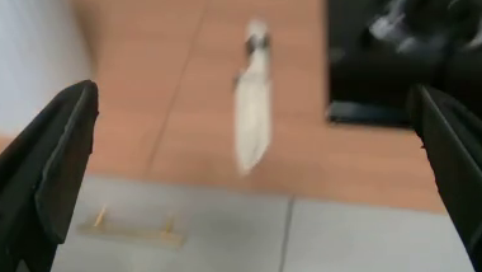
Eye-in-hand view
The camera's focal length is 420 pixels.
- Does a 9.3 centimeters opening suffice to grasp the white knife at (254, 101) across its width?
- Yes.
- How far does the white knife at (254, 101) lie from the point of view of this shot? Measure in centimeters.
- About 50.8 centimeters.
